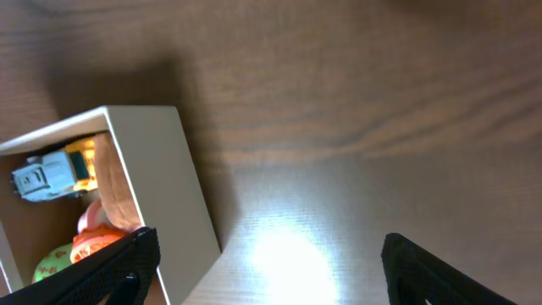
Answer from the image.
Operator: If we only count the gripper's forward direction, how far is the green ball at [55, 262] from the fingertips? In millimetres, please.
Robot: about 136 mm
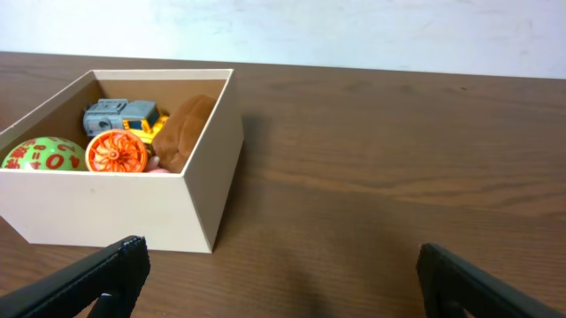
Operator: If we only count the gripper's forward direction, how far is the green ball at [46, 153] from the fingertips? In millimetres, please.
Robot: about 147 mm
